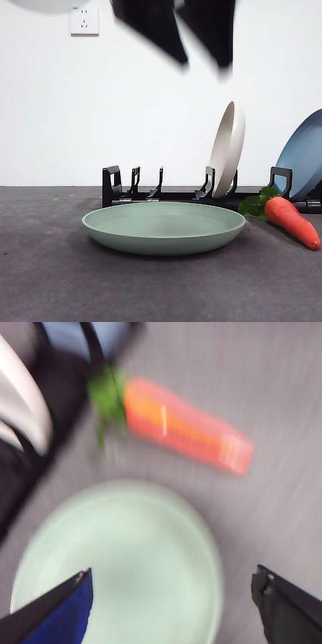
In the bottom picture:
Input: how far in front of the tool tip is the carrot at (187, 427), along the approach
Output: About 9.1 in.
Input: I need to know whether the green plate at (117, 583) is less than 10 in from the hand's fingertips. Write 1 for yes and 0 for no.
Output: 1
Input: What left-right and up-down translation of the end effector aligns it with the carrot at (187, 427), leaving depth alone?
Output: 0.5 in right and 1.0 in up.
